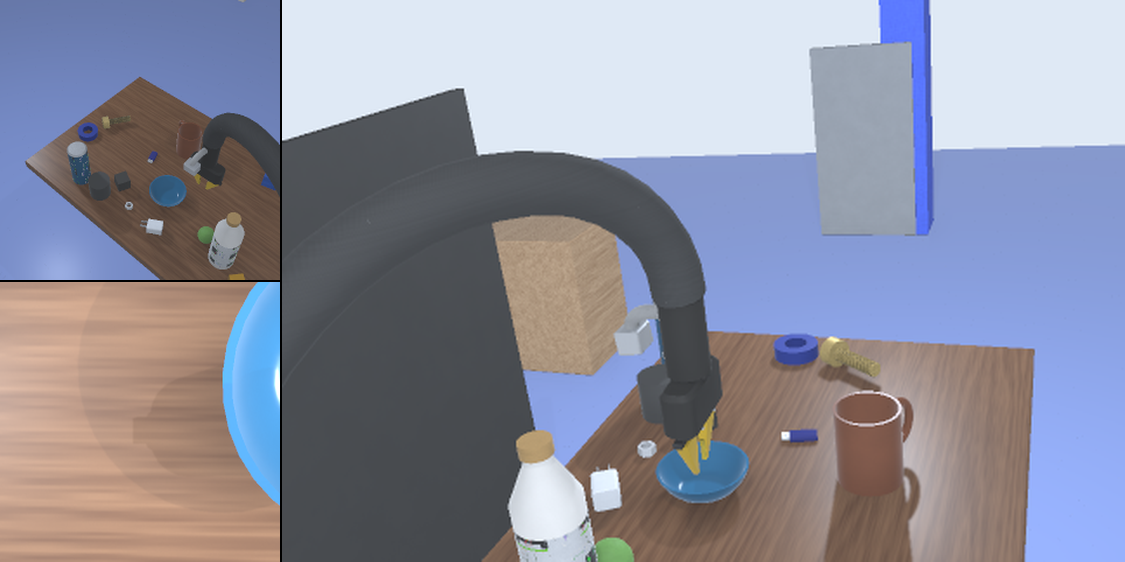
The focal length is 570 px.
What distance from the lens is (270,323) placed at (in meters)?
0.19

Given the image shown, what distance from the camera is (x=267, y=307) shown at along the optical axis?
18.2cm

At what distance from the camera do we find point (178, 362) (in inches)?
8.01

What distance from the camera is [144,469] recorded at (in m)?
0.21
